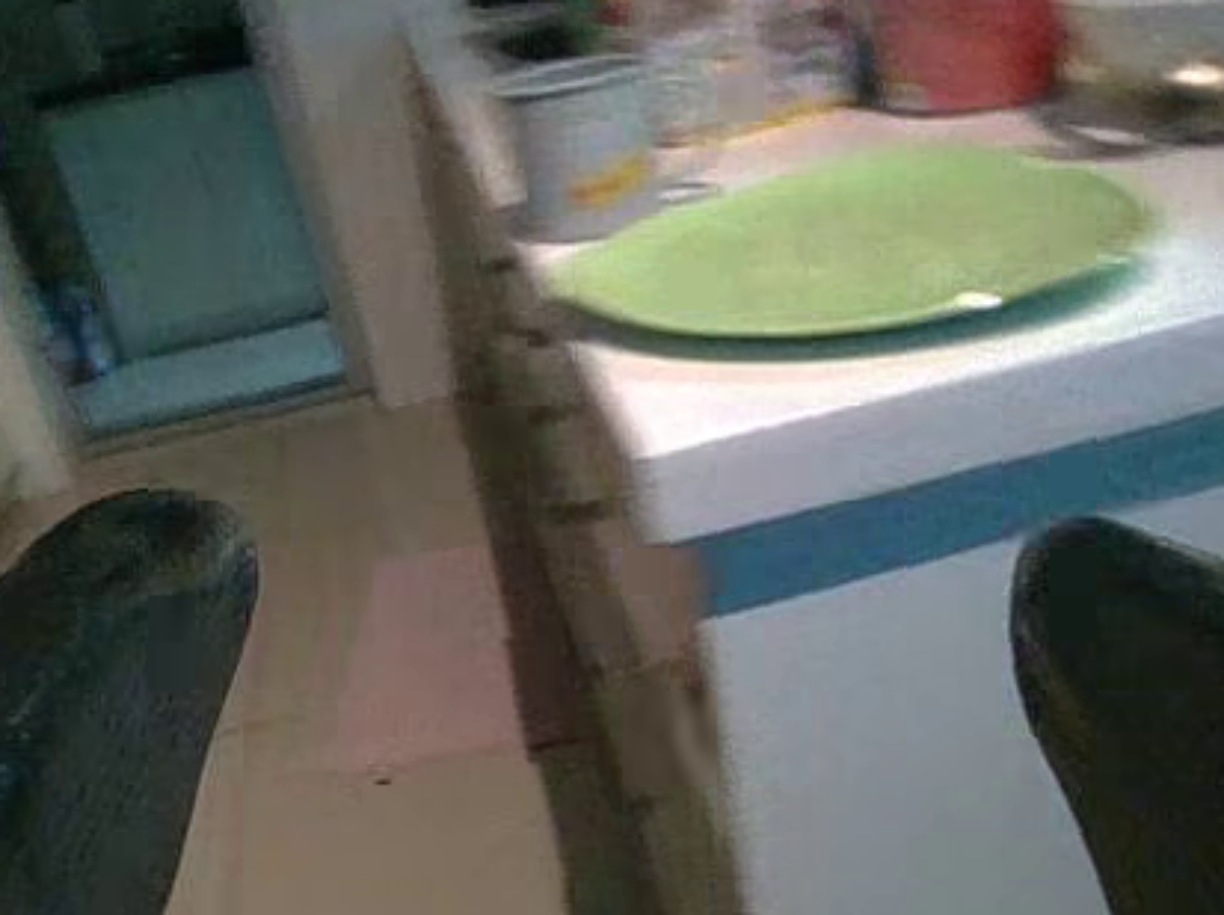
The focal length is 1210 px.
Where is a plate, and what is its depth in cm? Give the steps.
Location: (893, 238)
Edges: (565, 301), (1127, 192)
Size in pixels = sqrt((1127 - 565)**2 + (301 - 192)**2) = 572 px
True size ~ 22.7 cm
Depth = focal length * true size / size in pixels = 1210 * 22.7 / 572 = 48.0 cm
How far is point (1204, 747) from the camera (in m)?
0.075
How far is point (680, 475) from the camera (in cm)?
38.2
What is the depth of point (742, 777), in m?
0.463
